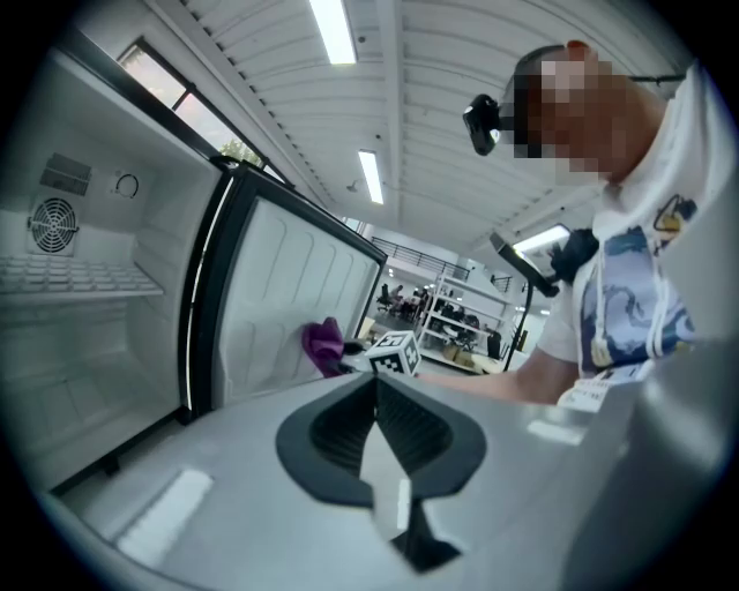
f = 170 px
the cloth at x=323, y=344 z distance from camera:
0.308 m.
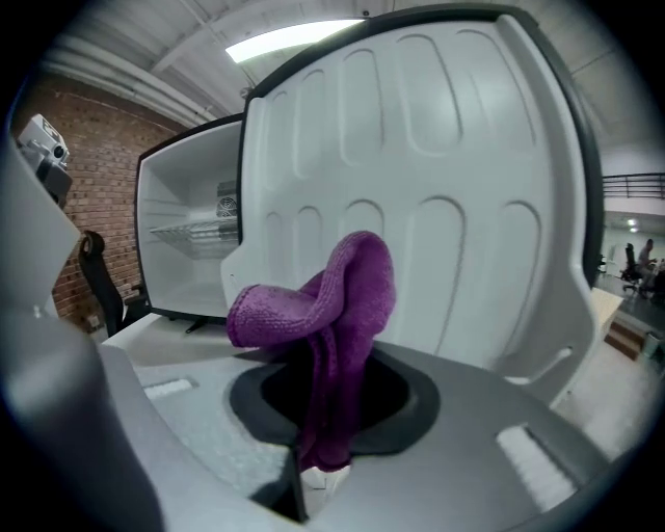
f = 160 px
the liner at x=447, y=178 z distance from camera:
0.082 m.
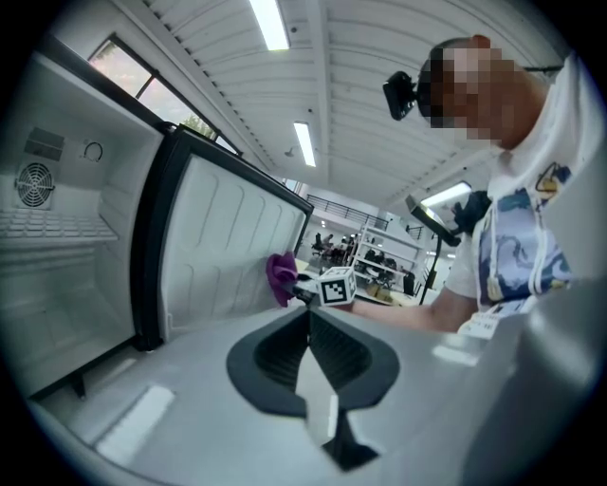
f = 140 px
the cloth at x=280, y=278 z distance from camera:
0.338 m.
